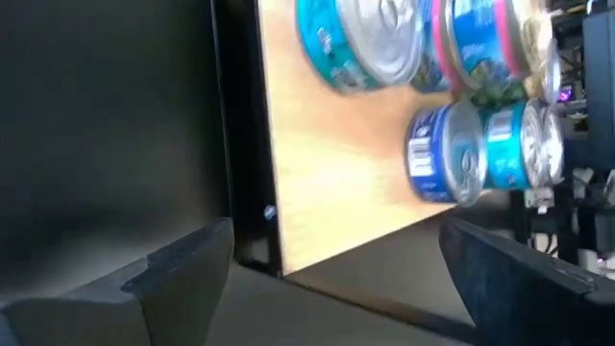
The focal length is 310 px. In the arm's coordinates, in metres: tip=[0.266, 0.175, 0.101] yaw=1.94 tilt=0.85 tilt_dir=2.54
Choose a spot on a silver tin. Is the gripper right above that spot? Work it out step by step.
Silver tin: pixel (381, 22)
Spot straight below the gripper: (218, 221)
Gap right in the image ≈ 0.062 m
Gap up in the image ≈ 0.113 m
Image right, in the arm's axes = (cos(yaw), sin(yaw)) = (cos(1.94), sin(1.94)) = (-0.361, 0.933)
Image up, in the arm's axes = (-sin(yaw), cos(yaw)) = (-0.933, -0.361)
Move = gap right * image right + gap up * image up = 0.062 * (-0.361, 0.933) + 0.113 * (-0.933, -0.361) = (-0.128, 0.017) m
Target = tip + move = (0.266, 0.175) + (-0.128, 0.017) = (0.138, 0.192) m
Distance to move = sqrt((-0.128)^2 + 0.017^2) = 0.129 m
Lined up (within 0.02 m)? 0.129 >= 0.02, so no
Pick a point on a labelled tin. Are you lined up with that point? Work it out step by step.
Labelled tin: pixel (513, 124)
Spot straight below the gripper: (218, 221)
Gap right in the image ≈ 0.211 m
Gap up in the image ≈ 0.074 m
Image right, in the arm's axes = (cos(yaw), sin(yaw)) = (cos(1.94), sin(1.94)) = (-0.361, 0.933)
Image up, in the arm's axes = (-sin(yaw), cos(yaw)) = (-0.933, -0.361)
Move = gap right * image right + gap up * image up = 0.211 * (-0.361, 0.933) + 0.074 * (-0.933, -0.361) = (-0.145, 0.170) m
Target = tip + move = (0.266, 0.175) + (-0.145, 0.170) = (0.121, 0.345) m
Distance to move = sqrt((-0.145)^2 + 0.170^2) = 0.223 m
Lined up (within 0.02 m)? 0.223 >= 0.02, so no
